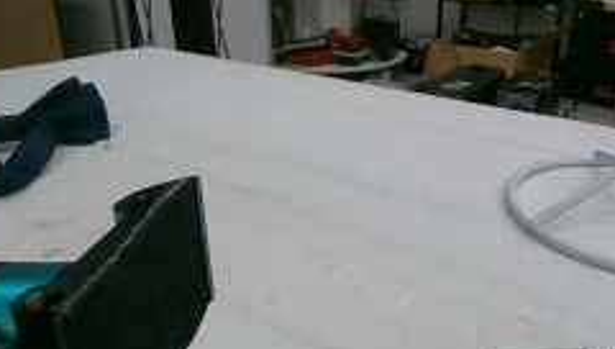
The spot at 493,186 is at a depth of 31.5 cm.
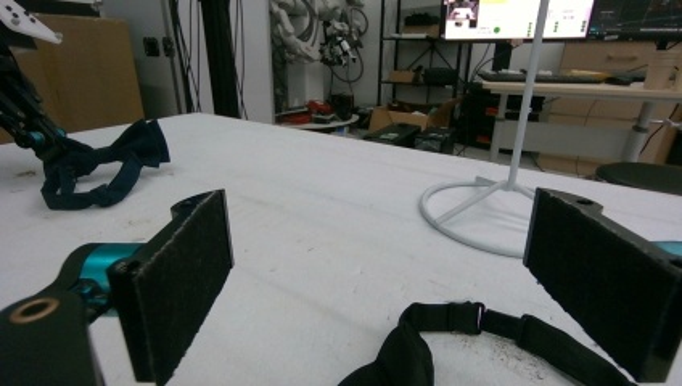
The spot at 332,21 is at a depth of 310.5 cm.
